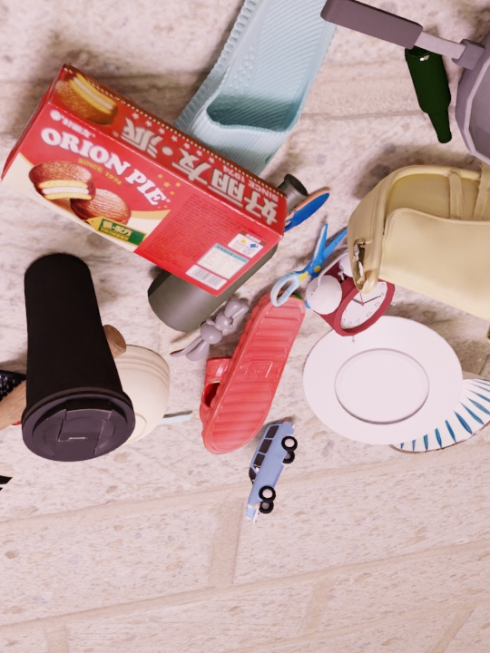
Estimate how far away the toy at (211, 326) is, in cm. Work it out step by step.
Edge pixels: (186, 357), (247, 300)
Physical size across the line of sight ≈ 10.1 cm
Apparent size = √((247 − 186)² + (357 − 300)²) = 83 px
Focal length ≈ 830 px
Distance from the camera = focal length × physical size / apparent size = 830 × 10.1 / 83 = 101.0 cm
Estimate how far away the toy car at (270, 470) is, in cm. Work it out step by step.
Edge pixels: (288, 421), (248, 518)
Physical size across the line of sight ≈ 15.0 cm
Apparent size = √((288 − 248)² + (518 − 421)²) = 105 px
Distance from the camera = focal length × physical size / apparent size = 830 × 15.0 / 105 = 118.6 cm
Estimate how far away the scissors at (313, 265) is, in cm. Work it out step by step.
Edge pixels: (340, 230), (281, 305)
Physical size across the line of sight ≈ 10.9 cm
Apparent size = √((340 − 281)² + (305 − 230)²) = 95 px
Distance from the camera = focal length × physical size / apparent size = 830 × 10.9 / 95 = 95.2 cm
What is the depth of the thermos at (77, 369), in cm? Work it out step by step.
Edge pixels: (73, 255), (72, 461)
Physical size across the line of sight ≈ 20.7 cm
Apparent size = √((73 − 72)² + (461 − 255)²) = 206 px
Distance from the camera = focal length × physical size / apparent size = 830 × 20.7 / 206 = 83.4 cm
